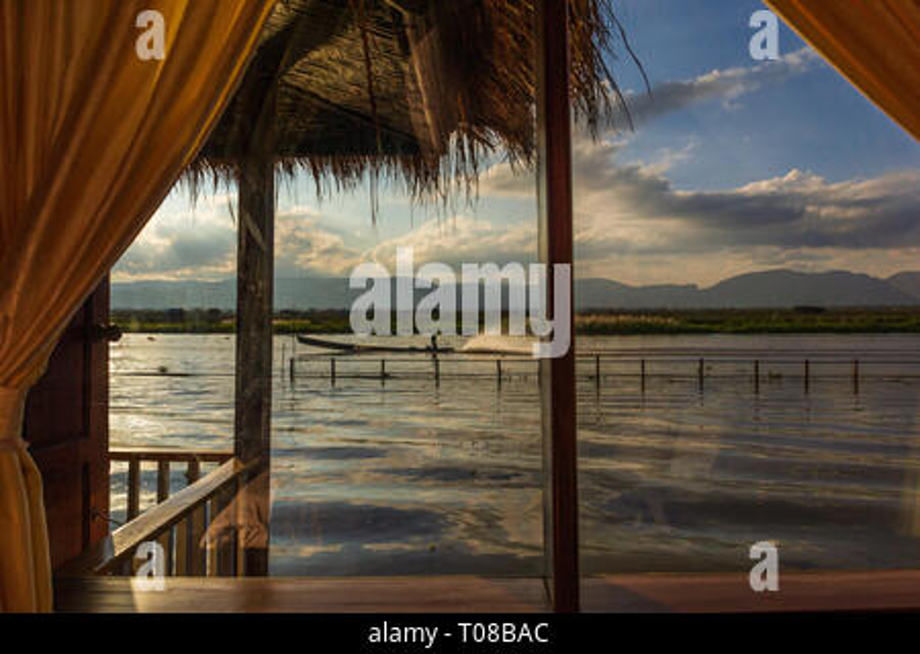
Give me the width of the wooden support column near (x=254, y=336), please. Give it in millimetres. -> 166 millimetres.
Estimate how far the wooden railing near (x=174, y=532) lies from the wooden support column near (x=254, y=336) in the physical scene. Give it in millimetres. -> 978 millimetres.
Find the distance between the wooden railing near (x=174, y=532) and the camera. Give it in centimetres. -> 285.2 centimetres.
